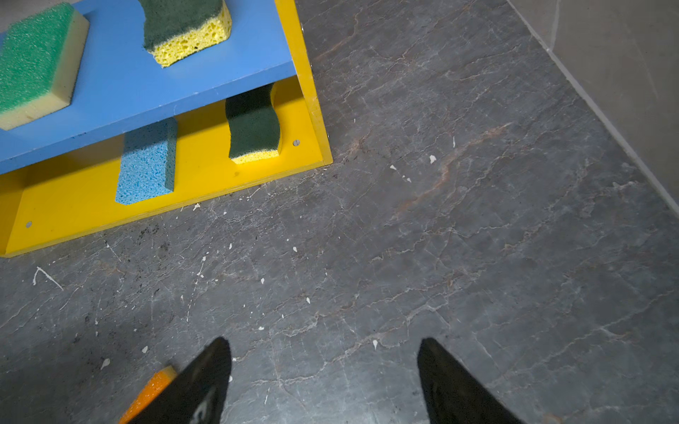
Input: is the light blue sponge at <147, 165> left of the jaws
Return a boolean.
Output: true
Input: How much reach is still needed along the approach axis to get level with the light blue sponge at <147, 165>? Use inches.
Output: 10.5 inches
